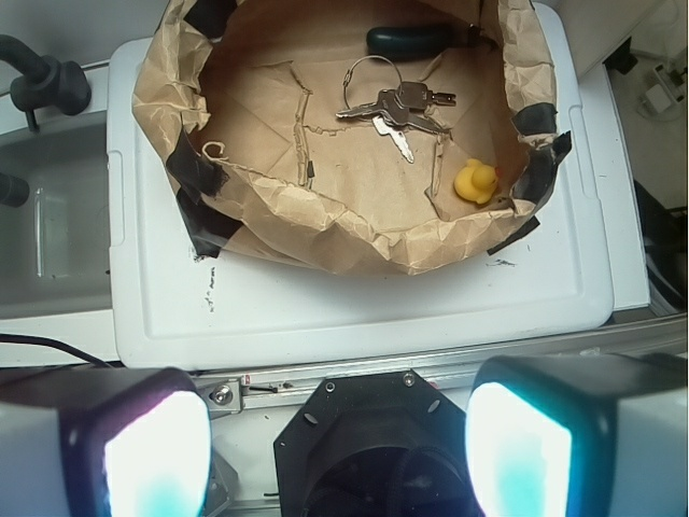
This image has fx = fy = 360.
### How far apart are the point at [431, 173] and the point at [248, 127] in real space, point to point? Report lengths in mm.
Straight line: 167 mm.

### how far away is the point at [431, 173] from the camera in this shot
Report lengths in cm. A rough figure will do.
Roughly 31 cm from the viewpoint.

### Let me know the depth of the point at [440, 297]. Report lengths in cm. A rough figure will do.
Somewhere near 31 cm.

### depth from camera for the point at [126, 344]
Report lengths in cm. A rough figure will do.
It's 29 cm away.

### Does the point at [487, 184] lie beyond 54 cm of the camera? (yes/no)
no

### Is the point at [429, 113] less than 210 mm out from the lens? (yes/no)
no

